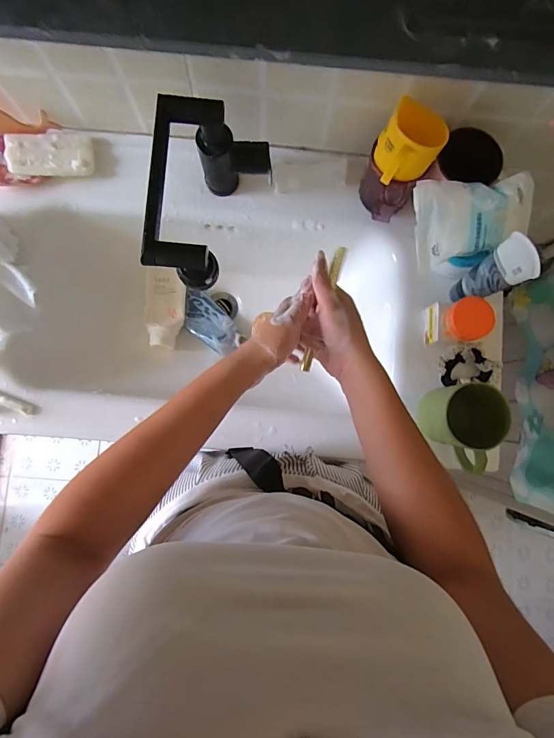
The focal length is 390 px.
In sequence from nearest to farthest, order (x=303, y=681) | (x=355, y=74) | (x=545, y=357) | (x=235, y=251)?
(x=303, y=681)
(x=355, y=74)
(x=235, y=251)
(x=545, y=357)

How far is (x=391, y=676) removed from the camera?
17.9cm

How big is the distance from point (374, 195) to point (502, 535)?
1.374 m

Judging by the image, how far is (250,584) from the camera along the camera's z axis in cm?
20.3

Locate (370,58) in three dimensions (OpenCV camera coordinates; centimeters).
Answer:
(8.5, -28.5, 35.9)

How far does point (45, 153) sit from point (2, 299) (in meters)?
0.226

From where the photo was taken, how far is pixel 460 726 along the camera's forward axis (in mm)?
164

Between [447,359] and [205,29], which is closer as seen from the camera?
[205,29]

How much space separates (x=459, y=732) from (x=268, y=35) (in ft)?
1.632

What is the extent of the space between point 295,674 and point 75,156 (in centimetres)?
68.3

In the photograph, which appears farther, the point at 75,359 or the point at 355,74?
the point at 75,359

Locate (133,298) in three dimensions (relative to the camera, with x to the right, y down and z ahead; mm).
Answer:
(-254, -125, 693)

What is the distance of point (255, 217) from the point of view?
623mm

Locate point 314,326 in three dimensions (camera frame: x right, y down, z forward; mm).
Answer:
(43, -48, 443)

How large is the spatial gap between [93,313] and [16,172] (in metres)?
0.223

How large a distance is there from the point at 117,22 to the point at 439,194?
0.396 m

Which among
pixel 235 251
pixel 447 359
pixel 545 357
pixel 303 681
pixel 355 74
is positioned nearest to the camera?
pixel 303 681

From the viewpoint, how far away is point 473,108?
530 millimetres

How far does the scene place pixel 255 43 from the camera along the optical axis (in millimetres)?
352

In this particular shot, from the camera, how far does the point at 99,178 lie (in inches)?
23.88

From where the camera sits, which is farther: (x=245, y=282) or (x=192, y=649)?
(x=245, y=282)

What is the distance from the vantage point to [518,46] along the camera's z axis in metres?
0.361

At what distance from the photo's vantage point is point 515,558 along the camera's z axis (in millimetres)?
1397
